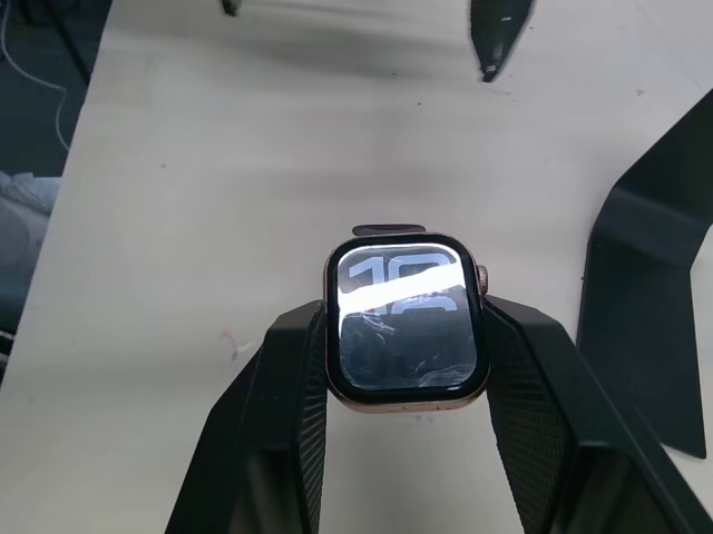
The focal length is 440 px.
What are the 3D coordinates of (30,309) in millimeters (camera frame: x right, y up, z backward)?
(-114, -16, -151)

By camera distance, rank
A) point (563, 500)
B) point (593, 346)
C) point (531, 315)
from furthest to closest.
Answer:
point (593, 346) → point (531, 315) → point (563, 500)

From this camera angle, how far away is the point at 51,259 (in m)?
0.162

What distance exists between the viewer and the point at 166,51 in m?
0.229

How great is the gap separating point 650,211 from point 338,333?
0.654 ft

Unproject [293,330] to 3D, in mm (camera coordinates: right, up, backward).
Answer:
(-12, -12, -80)

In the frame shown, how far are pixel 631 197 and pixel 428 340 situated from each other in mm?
187

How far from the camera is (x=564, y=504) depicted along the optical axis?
0.200ft

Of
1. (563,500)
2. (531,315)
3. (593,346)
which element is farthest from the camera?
(593,346)

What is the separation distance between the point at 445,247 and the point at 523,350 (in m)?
0.032

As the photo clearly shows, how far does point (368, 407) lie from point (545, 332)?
3.5cm

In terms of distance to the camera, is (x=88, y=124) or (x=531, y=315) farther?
(x=88, y=124)

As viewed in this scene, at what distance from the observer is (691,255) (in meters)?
0.213

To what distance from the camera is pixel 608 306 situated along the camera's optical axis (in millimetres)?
193

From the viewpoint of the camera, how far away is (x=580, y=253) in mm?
209

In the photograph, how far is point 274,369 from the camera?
0.069 meters

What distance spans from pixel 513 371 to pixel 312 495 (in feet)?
0.129

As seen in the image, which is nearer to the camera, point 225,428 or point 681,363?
point 225,428

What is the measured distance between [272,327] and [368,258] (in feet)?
0.091

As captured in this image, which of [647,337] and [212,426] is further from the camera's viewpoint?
[647,337]

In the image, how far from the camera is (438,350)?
88mm

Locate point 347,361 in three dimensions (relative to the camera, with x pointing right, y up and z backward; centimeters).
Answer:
(-0.2, -1.9, -8.7)

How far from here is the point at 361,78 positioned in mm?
240
